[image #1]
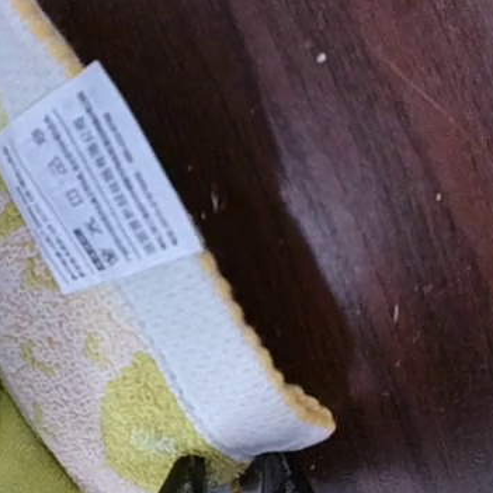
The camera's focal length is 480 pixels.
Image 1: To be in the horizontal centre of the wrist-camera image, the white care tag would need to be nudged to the right.
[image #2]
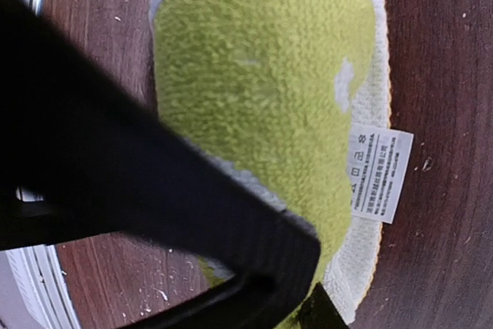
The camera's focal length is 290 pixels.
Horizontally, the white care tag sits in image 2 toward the right.
